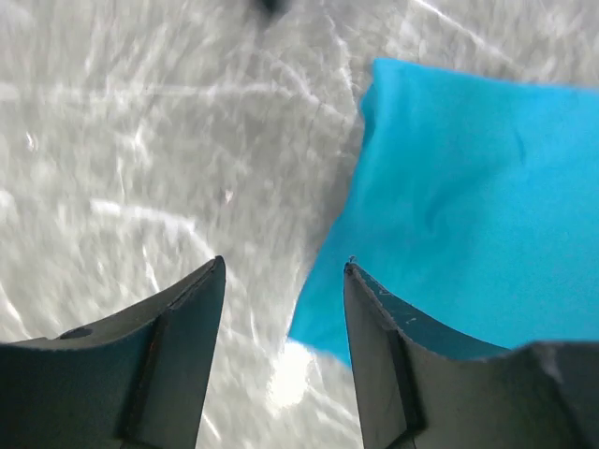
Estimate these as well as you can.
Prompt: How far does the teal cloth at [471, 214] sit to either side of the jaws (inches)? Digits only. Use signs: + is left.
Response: -4.5

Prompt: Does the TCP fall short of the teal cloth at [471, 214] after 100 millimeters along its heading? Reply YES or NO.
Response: NO.

